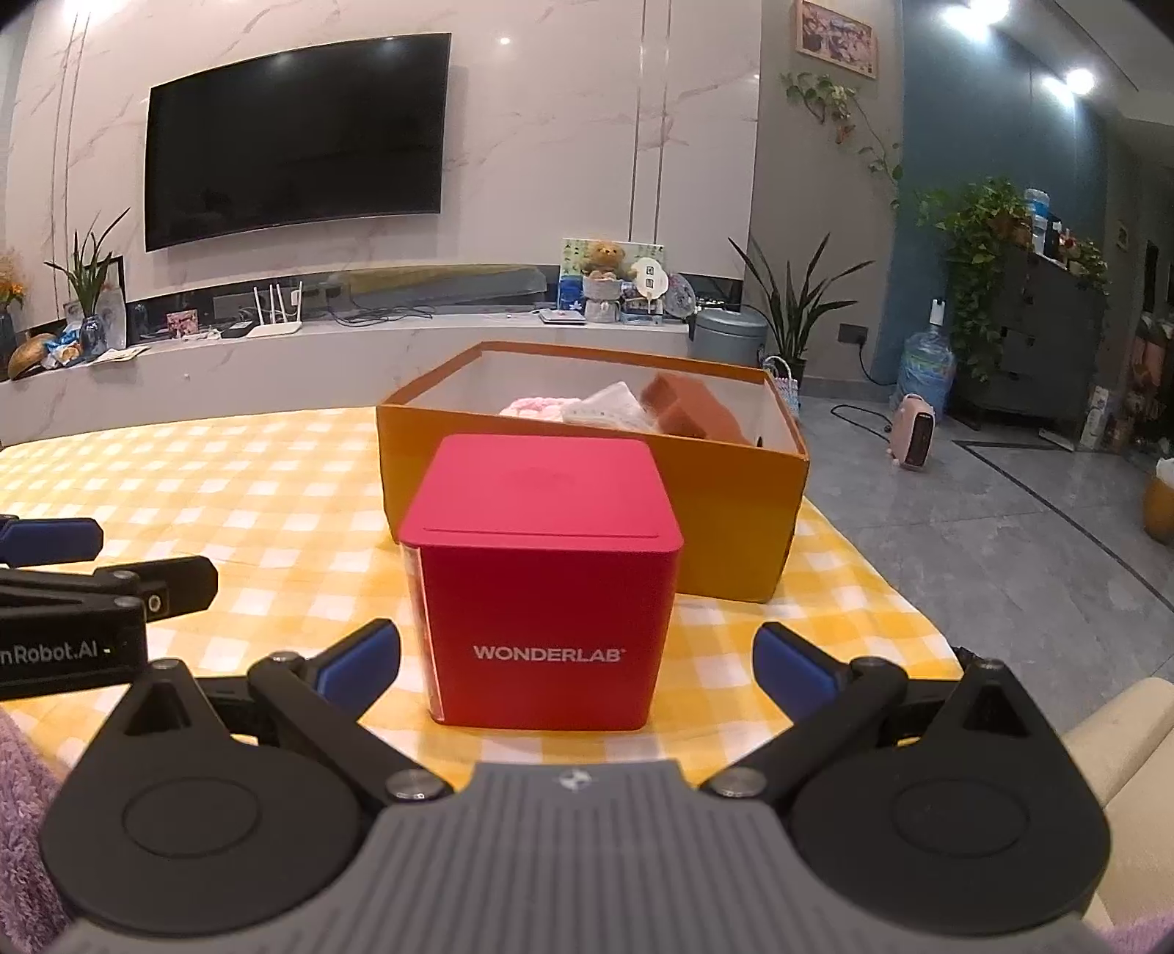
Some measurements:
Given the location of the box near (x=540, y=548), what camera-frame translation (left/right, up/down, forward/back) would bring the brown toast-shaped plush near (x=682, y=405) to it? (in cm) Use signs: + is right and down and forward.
-9.0, 8.7, -17.0

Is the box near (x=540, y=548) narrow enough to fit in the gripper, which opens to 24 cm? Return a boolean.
True

